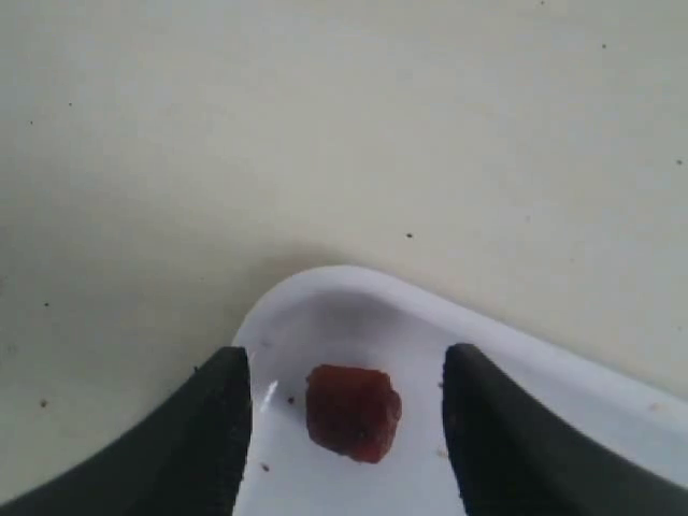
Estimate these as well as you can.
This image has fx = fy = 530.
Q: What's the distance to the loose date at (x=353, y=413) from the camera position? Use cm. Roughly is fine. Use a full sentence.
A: In camera coordinates, the loose date at (x=353, y=413) has a depth of 13 centimeters.
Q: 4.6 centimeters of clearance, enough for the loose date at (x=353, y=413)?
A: Yep.
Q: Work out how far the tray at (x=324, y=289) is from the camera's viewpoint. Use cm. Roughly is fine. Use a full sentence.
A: The z-distance from the camera to the tray at (x=324, y=289) is 15 centimeters.
